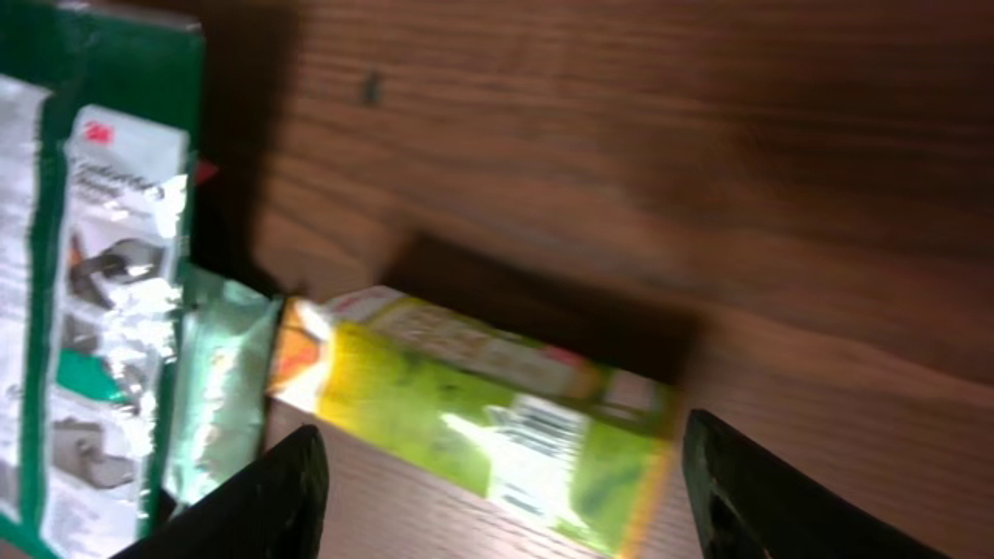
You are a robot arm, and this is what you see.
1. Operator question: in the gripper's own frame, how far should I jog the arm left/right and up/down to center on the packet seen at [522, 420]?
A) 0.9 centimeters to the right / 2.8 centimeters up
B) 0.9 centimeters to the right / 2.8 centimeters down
B)
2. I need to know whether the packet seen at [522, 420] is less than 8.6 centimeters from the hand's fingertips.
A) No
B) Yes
B)
